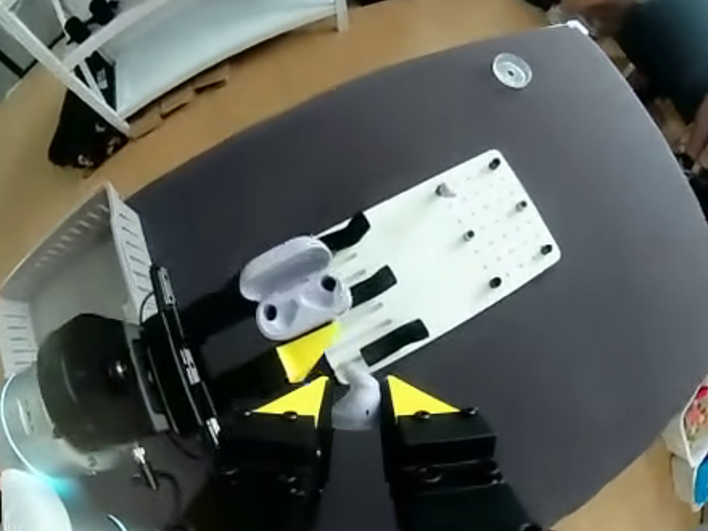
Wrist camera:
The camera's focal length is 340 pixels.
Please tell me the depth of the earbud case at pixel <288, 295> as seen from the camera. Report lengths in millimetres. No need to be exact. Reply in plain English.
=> The earbud case at pixel <288, 295> is at a depth of 168 millimeters.
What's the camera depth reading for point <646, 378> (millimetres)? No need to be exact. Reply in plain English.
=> Point <646, 378> appears at a camera distance of 327 millimeters.
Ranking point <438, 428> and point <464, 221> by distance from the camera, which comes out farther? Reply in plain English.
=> Depth comparison of point <438, 428> and point <464, 221>: the farther is point <464, 221>.
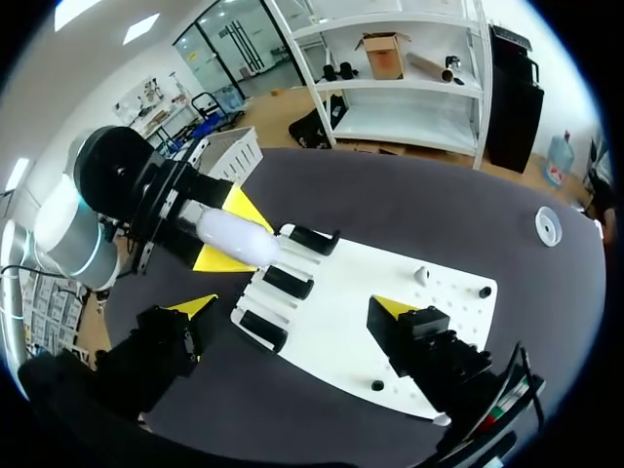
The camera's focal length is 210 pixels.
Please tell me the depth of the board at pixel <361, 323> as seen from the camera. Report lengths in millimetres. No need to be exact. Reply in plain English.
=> The board at pixel <361, 323> is at a depth of 189 millimeters.
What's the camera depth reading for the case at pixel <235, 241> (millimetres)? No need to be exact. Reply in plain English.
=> The case at pixel <235, 241> appears at a camera distance of 113 millimeters.
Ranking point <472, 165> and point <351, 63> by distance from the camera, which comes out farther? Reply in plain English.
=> Depth comparison of point <472, 165> and point <351, 63>: the farther is point <351, 63>.
